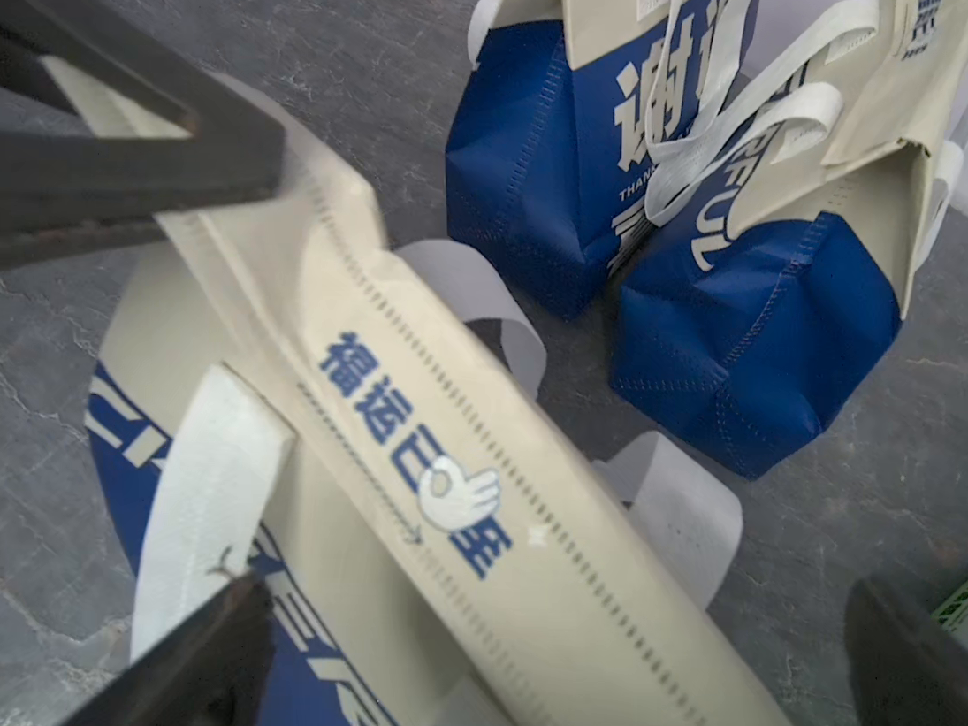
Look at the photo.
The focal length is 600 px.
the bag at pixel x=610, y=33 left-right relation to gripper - right
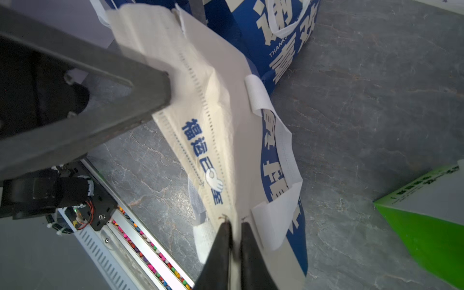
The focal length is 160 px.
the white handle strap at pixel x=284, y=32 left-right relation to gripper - right
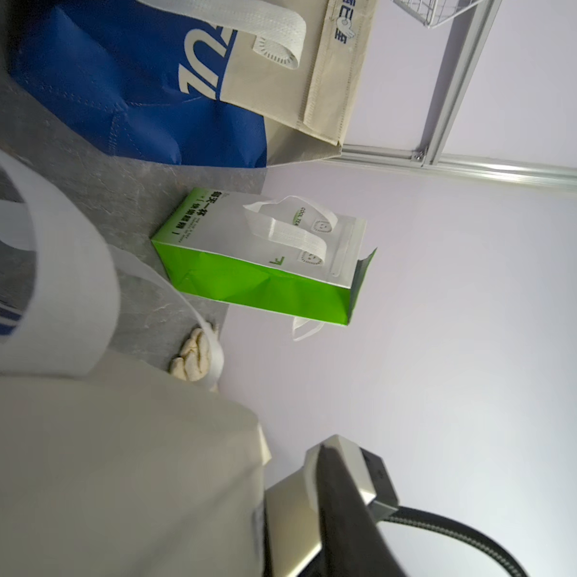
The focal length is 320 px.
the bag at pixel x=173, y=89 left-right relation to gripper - left
